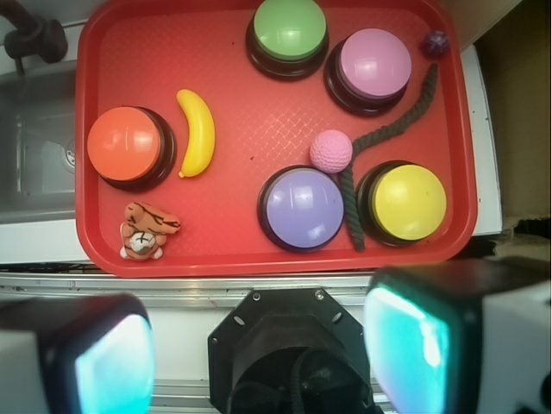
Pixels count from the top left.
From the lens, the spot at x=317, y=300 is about 0.27 metres away.
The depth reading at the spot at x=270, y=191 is 0.26 metres.
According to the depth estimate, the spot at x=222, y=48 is 0.30 metres from the camera.
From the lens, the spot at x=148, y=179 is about 0.28 metres away.
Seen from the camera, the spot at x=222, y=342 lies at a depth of 0.27 metres.
